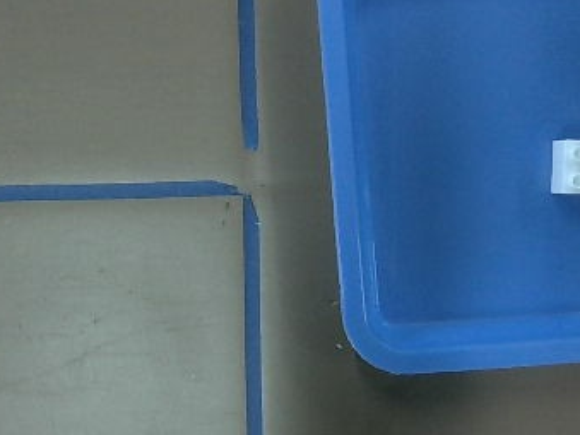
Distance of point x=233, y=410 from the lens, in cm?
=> Somewhere near 50.6 centimetres.
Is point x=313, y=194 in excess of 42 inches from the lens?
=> No
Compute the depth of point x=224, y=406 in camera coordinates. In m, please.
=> Approximately 0.506 metres.
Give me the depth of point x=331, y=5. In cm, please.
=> Around 46.7 centimetres.
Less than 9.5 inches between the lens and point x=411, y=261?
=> No
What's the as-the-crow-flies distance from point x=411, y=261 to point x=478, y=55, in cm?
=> Best guess: 13.3 centimetres.
